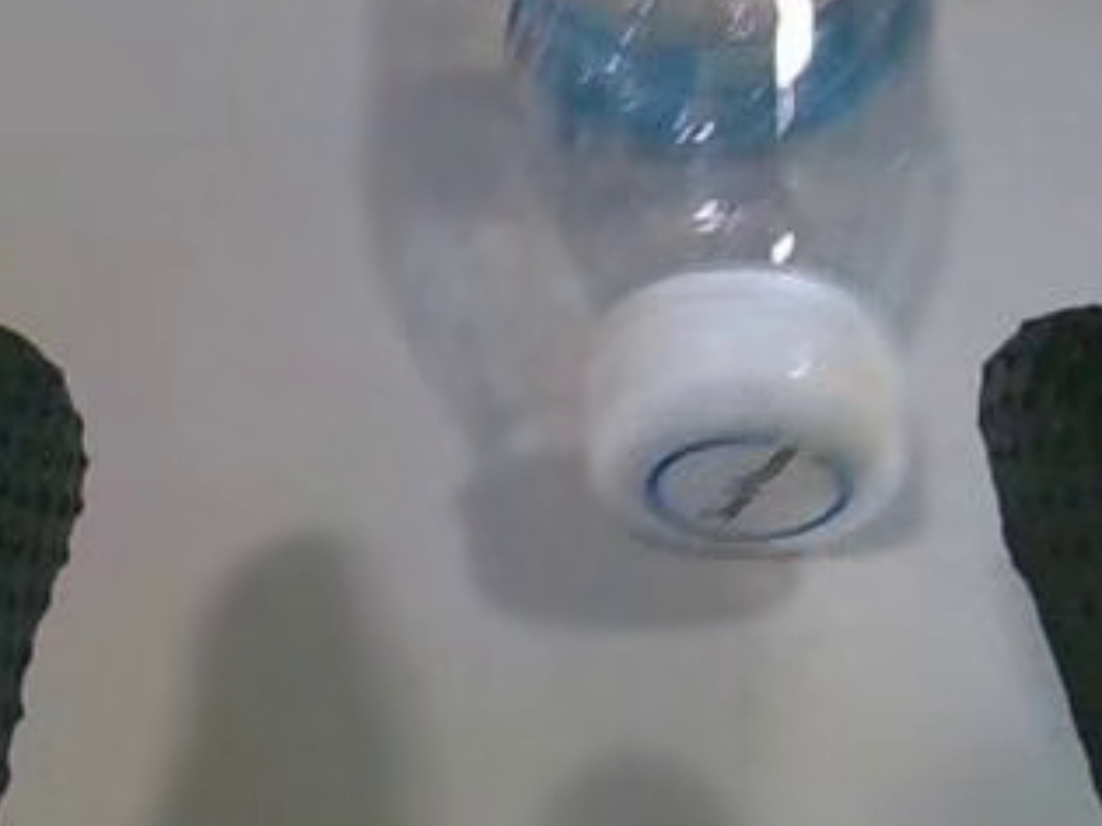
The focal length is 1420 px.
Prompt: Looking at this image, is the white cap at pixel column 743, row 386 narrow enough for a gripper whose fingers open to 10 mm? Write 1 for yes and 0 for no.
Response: 0

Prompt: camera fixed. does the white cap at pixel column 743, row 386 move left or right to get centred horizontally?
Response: Left.

